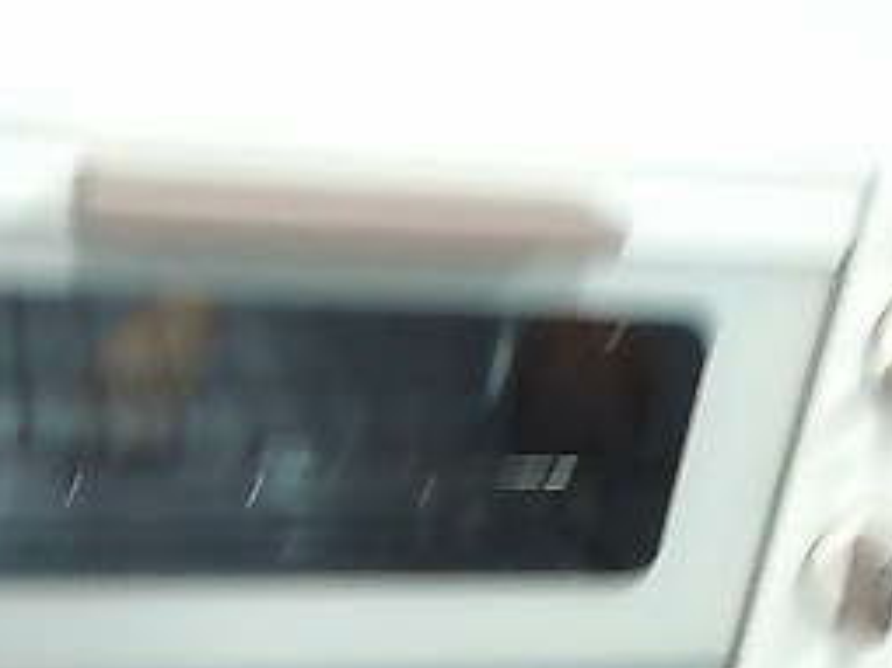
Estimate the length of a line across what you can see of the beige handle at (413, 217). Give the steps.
Real size ≈ 13.5 cm
Endpoints: (74, 196), (619, 231)
Apparent size = √((619 − 74)² + (231 − 196)²) = 546 px
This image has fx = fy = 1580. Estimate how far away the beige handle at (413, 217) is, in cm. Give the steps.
Distance from the camera = focal length × real size / apparent size = 1580 × 13.5 / 546 = 39.1 cm
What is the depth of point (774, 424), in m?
0.471
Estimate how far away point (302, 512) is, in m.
0.464
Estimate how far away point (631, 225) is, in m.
0.424
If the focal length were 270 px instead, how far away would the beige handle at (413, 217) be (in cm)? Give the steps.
Distance from the camera = focal length × real size / apparent size = 270 × 13.5 / 546 = 6.7 cm
